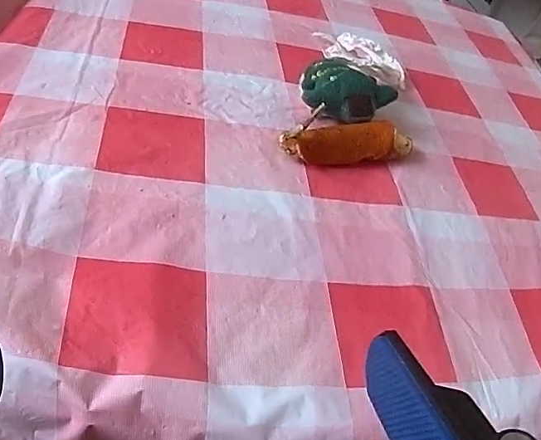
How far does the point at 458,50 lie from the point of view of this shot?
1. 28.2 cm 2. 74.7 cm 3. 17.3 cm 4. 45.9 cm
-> 4.
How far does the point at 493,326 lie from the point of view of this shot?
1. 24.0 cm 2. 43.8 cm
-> 1.
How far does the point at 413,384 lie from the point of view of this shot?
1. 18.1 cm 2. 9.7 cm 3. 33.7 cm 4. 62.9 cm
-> 2.
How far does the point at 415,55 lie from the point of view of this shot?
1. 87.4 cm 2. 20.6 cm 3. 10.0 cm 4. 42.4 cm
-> 4.
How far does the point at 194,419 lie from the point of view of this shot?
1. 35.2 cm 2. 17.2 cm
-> 2.
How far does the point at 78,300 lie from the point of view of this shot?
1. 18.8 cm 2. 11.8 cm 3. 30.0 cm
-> 1.
